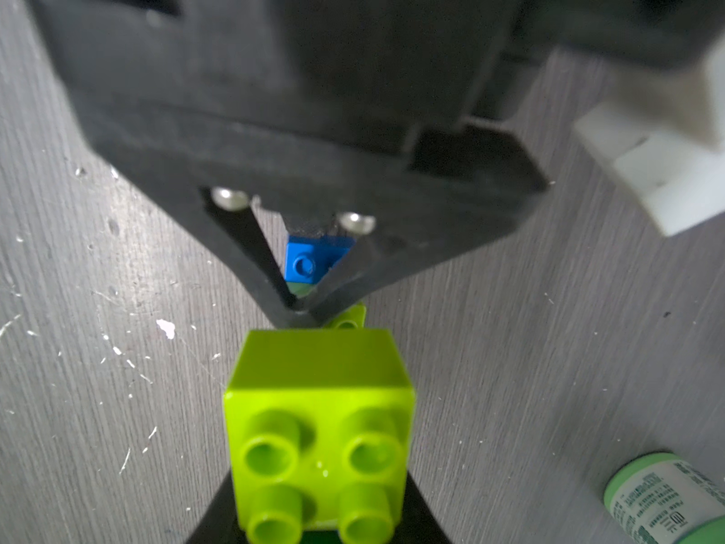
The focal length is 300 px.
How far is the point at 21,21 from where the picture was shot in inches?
3.80

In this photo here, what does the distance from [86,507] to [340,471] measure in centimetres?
22.0

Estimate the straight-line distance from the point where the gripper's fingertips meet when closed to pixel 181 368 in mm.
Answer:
102

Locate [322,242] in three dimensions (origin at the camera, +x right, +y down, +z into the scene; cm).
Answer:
(-1.8, -1.2, 12.9)

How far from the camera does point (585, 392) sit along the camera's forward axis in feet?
0.676

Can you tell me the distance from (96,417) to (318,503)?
0.165m

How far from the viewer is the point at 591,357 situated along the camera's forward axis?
7.76 inches

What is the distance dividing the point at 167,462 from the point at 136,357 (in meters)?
0.069

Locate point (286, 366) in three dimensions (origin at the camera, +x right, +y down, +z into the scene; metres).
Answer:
(-0.016, 0.018, 0.061)

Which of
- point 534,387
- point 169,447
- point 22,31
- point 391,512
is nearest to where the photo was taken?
point 391,512

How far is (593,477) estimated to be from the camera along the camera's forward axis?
0.778 ft

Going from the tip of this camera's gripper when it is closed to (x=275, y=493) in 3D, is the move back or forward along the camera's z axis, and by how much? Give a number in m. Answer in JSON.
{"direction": "back", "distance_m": 0.038}

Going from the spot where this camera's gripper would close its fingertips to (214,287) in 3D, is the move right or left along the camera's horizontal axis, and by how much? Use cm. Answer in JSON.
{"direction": "left", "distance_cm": 6.2}

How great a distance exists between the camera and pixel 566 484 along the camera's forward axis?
235 mm

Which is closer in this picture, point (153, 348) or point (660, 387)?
point (153, 348)

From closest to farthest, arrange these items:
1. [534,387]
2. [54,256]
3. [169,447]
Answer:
[54,256]
[169,447]
[534,387]

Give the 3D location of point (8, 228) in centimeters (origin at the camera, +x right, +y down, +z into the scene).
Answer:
(-15.2, -1.8, 11.4)

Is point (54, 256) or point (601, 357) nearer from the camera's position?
point (54, 256)

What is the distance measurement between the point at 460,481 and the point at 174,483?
0.185m

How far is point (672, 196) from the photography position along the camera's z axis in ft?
0.265

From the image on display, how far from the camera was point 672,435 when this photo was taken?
0.771 ft

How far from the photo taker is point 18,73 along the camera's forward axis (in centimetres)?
10.0

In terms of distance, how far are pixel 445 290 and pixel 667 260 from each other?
0.403ft

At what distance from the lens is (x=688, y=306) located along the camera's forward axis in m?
0.197

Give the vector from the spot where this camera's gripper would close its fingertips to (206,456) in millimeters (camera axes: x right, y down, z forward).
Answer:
(-82, 51, 76)

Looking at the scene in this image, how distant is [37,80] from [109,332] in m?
0.102
